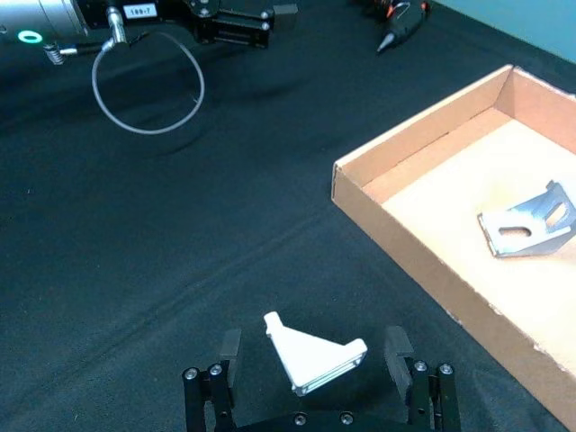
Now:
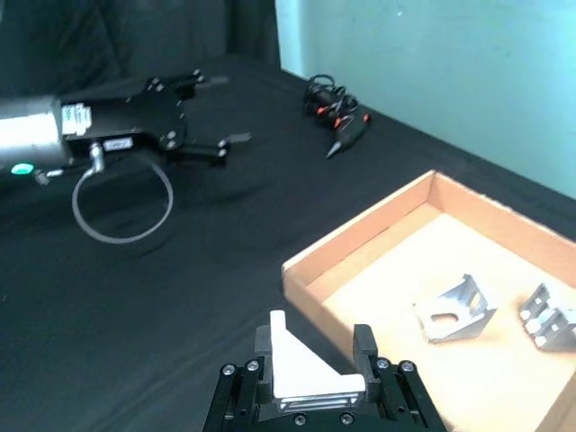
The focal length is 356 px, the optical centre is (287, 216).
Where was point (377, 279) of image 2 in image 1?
[436, 187]
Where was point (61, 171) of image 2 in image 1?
[76, 49]
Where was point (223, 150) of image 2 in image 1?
[266, 23]
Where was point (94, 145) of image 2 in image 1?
[113, 10]
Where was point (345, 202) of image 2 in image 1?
[398, 103]
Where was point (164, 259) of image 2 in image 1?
[196, 157]
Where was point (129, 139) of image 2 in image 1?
[153, 6]
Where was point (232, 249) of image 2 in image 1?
[272, 149]
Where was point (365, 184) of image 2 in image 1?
[422, 83]
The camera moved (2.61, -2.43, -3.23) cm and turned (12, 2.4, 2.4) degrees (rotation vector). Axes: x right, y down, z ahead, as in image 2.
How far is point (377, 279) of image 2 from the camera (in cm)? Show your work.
In image 1: (436, 187)
Lens distortion: small
Corrected for the turn = (436, 187) rotated by (-12, -2.4, -2.4) degrees = (419, 256)
Shift in x = 419 − 377 = 42 px
Pixels from centre = 419 − 287 = 132 px
Depth = (focal length × move right − pixels from centre × move ahead) / shift = (356 × 2.61 − 132 × (-3.23)) / 42 = (929.16 − (-426.36)) / 42 = 1355.52 / 42 = 32.3 cm
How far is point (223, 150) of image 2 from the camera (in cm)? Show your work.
In image 1: (266, 23)
Lens distortion: small
Corrected for the turn = (266, 23) rotated by (-12, -2.4, -2.4) degrees = (247, 112)
Shift in y = 112 − 150 = -38 px
Pixels from centre = 112 − 216 = -104 px
Depth = (focal length × move down − pixels from centre × move ahead) / shift = (356 × (-2.43) − (-104) × (-3.23)) / (-38) = (-865.08 − 335.92) / (-38) = -1201 / (-38) = 31.6 cm
